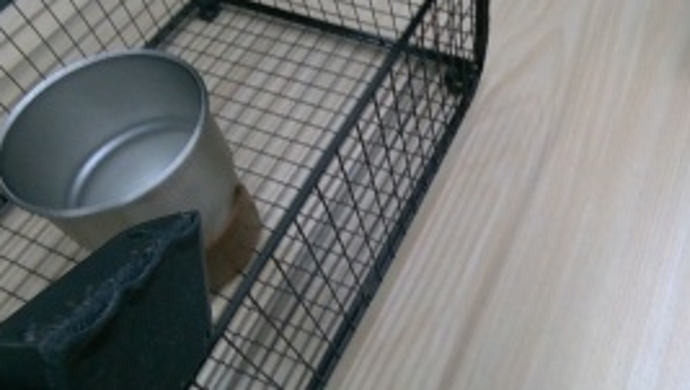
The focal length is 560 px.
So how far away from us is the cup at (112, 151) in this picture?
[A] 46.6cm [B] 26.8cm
B
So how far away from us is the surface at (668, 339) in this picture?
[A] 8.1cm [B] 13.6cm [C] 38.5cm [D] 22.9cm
D
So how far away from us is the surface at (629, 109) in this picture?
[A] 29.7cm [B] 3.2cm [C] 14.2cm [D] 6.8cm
A
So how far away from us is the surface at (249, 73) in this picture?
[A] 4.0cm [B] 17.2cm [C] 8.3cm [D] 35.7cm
D
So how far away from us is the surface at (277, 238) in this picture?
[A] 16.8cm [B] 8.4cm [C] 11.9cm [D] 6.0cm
A
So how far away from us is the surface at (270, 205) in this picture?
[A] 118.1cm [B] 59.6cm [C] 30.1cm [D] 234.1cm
C
